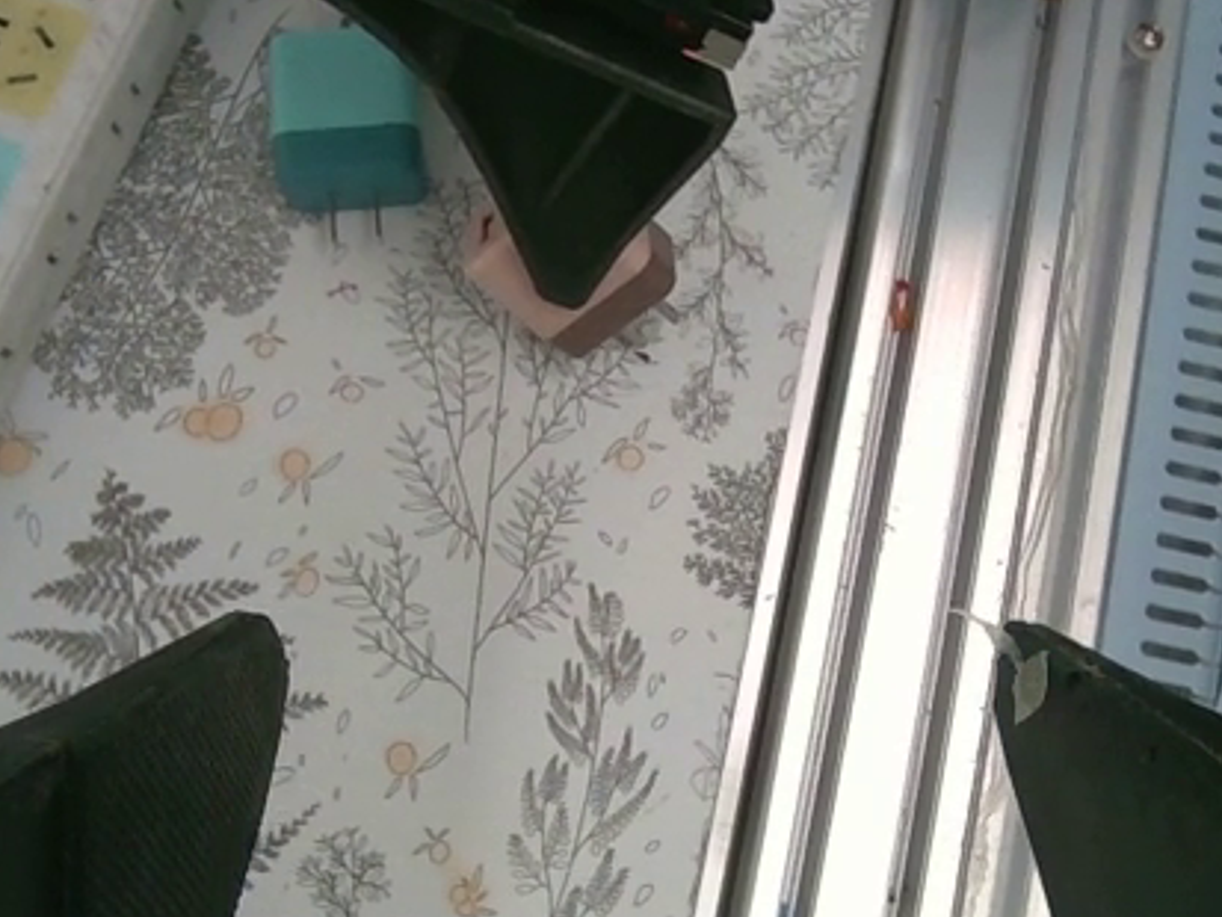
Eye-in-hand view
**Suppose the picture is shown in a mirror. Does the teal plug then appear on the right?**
yes

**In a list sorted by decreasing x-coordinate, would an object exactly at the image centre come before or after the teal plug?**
before

